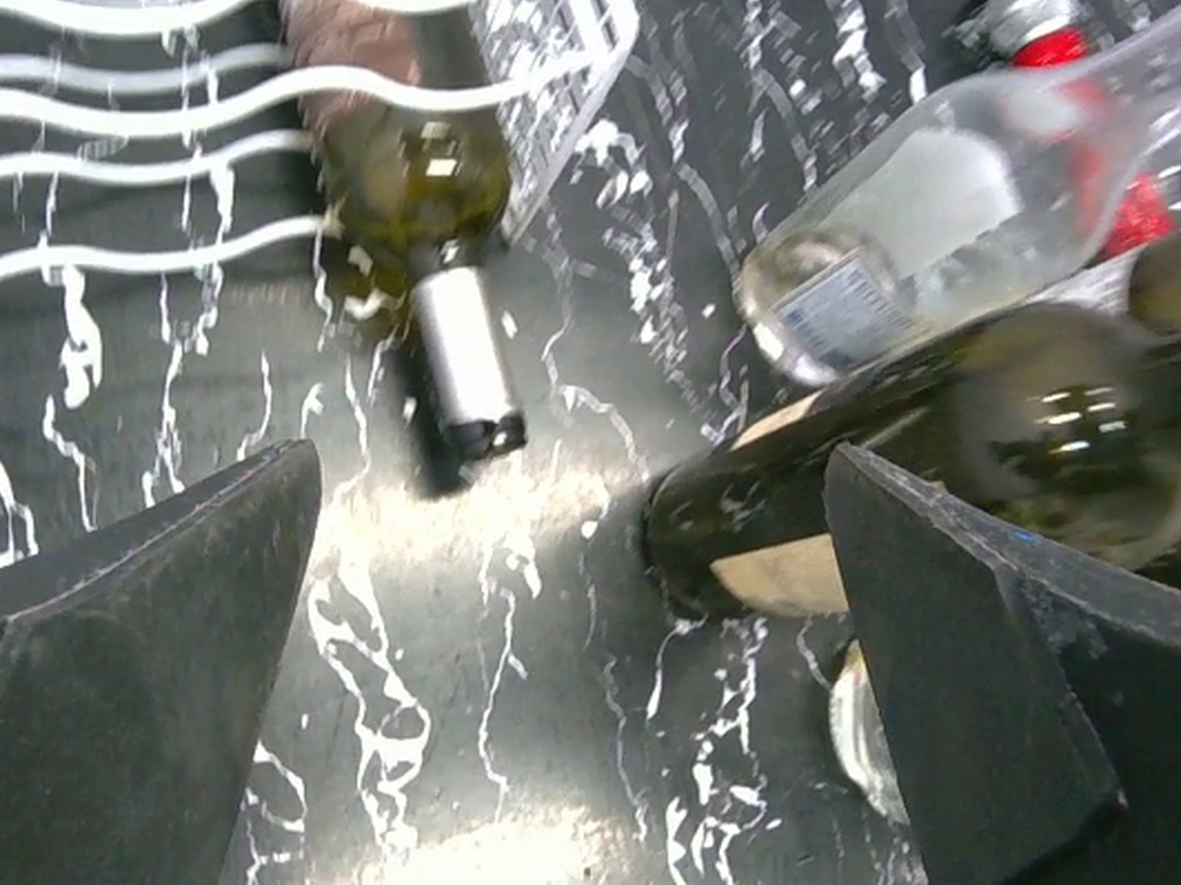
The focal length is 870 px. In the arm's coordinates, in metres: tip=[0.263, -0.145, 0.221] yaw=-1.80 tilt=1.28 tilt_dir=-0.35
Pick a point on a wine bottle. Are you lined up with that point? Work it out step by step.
Wine bottle: at (1075, 424)
Going straight down, the gripper lands at: (378, 596)
Offset right in the picture ≈ 0.123 m
Offset up in the picture ≈ 0.020 m
Picture right, in the arm's axes = (cos(yaw), sin(yaw)) = (cos(-1.80), sin(-1.80)) = (-0.227, -0.974)
Picture up, in the arm's axes = (-sin(yaw), cos(yaw)) = (0.974, -0.227)
Move = offset right × picture right + offset up × picture up = 0.123 × (-0.227, -0.974) + 0.020 × (0.974, -0.227) = (-0.008, -0.124) m
Goal = tip + move = (0.263, -0.145) + (-0.008, -0.124) = (0.255, -0.269) m
Distance to move = √((-0.008)² + (-0.124)²) = 0.124 m
Lined up (within 0.02 m)? 0.124 ≥ 0.02, so no
